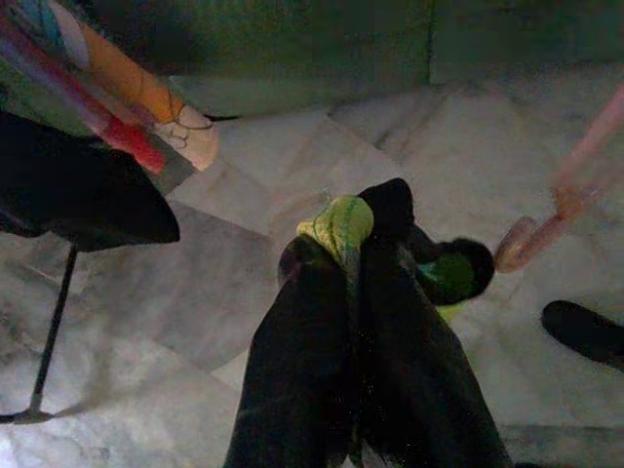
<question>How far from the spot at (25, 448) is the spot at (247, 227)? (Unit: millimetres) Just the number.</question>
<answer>635</answer>
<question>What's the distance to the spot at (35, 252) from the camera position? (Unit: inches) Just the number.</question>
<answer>40.1</answer>
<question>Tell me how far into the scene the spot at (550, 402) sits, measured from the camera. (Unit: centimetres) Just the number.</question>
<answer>58.4</answer>
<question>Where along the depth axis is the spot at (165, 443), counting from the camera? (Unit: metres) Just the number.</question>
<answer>0.729</answer>
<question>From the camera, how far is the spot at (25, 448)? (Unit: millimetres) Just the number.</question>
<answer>806</answer>
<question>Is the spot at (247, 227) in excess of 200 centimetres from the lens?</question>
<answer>No.</answer>
